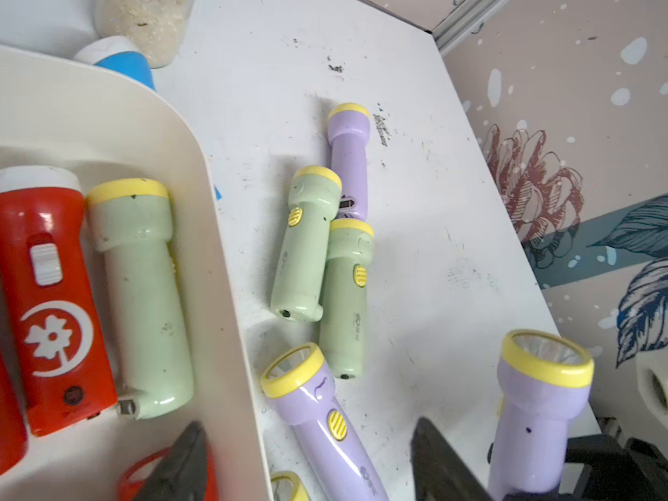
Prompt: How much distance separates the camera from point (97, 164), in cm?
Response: 22 centimeters

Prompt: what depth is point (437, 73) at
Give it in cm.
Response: 66 centimeters

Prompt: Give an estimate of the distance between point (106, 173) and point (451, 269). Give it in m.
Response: 0.40 meters

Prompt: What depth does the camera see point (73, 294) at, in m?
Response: 0.17 meters

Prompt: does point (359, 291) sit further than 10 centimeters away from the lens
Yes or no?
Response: yes

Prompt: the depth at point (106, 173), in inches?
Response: 9 inches

